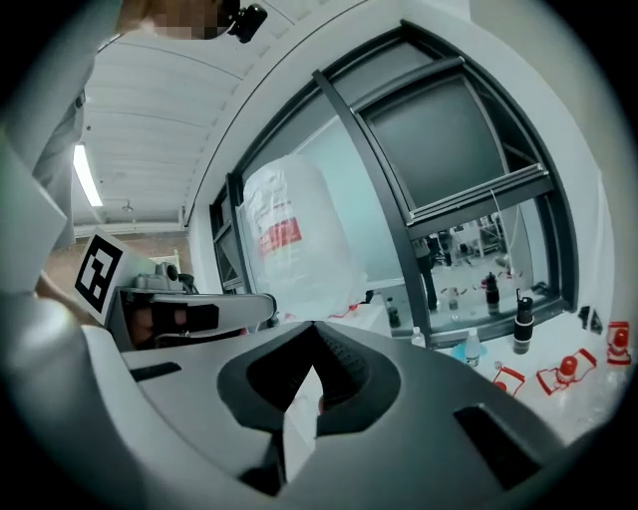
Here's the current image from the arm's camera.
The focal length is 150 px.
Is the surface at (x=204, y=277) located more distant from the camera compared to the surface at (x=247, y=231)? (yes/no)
yes
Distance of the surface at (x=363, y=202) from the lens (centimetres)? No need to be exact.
89 cm
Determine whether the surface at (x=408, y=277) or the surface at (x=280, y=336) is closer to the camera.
the surface at (x=280, y=336)
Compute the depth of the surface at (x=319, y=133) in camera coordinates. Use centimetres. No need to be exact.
102 cm
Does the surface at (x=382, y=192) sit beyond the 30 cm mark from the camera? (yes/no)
yes
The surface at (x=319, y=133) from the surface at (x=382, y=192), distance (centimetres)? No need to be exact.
77 cm
